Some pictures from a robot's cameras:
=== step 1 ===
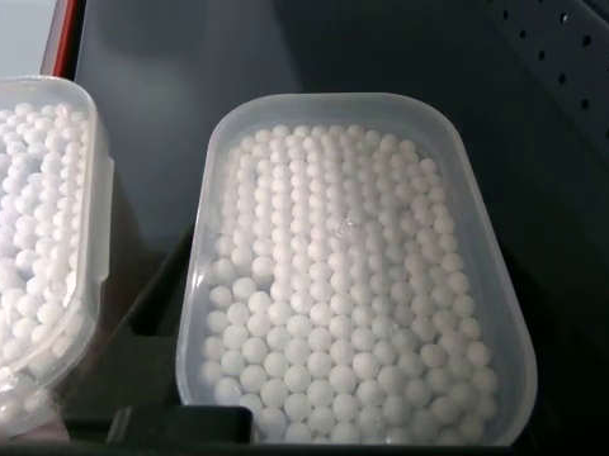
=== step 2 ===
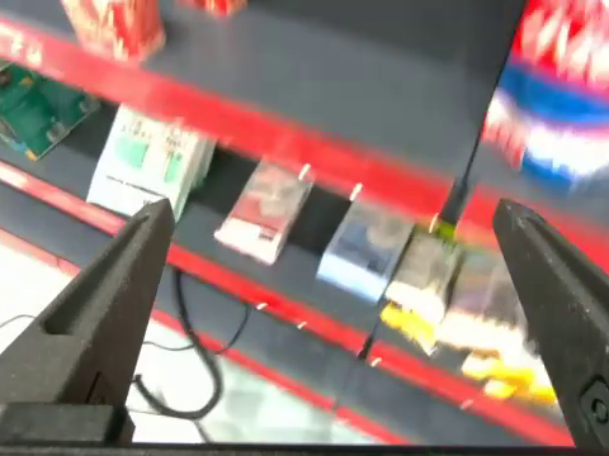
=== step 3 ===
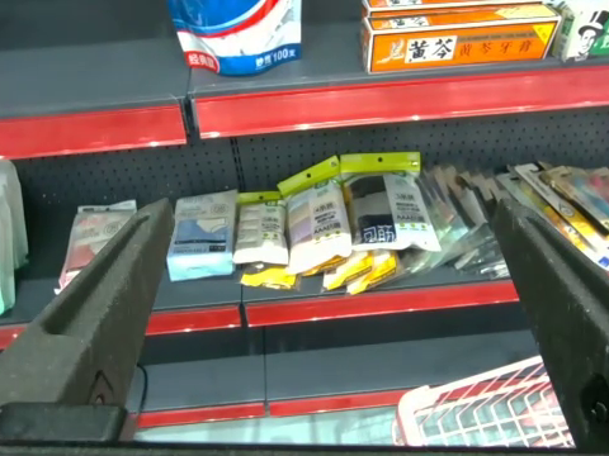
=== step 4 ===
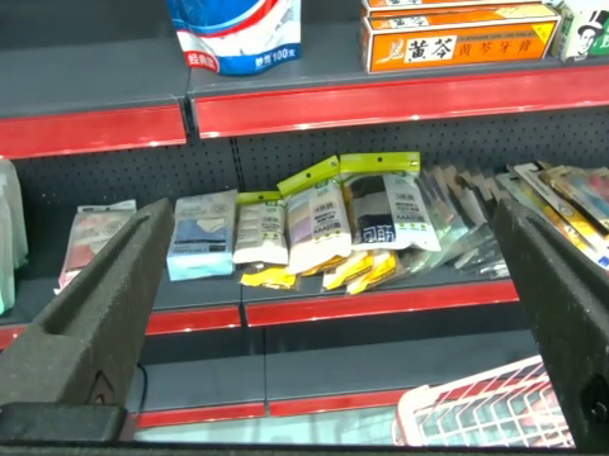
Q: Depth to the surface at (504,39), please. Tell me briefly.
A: 40.0 cm from the camera.
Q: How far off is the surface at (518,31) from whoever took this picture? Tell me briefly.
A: About 39.5 cm.
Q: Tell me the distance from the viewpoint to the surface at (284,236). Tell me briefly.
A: That's 78.8 cm.
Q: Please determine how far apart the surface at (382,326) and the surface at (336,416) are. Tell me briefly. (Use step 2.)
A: Looks like 45.2 cm.
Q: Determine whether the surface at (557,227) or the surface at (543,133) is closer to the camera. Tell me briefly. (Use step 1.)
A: It's the surface at (557,227).
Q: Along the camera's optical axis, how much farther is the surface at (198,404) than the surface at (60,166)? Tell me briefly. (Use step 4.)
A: The gap is 16.7 cm.
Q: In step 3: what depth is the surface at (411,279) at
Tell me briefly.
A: The camera is 70.9 cm from the surface at (411,279).
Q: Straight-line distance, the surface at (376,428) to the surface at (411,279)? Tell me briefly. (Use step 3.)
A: I'd say 51.8 cm.
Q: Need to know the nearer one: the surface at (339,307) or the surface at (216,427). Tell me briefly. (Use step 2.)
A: The surface at (339,307), I think.
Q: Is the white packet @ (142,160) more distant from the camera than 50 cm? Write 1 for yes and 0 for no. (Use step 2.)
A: 1
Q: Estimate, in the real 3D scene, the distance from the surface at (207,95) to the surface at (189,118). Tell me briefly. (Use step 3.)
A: It comes to 3.1 cm.
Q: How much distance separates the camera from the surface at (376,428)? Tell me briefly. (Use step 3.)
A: Estimated at 102.7 cm.
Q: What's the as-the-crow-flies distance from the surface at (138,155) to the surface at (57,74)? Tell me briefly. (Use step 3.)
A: About 37.6 cm apart.
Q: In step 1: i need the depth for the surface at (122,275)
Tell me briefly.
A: I'd say 16.8 cm.
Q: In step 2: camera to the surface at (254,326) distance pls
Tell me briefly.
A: Looks like 107.0 cm.
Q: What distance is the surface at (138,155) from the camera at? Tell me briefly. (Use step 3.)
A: The surface at (138,155) sits about 81.6 cm away.
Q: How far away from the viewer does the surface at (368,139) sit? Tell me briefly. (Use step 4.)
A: The surface at (368,139) sits about 84.4 cm away.
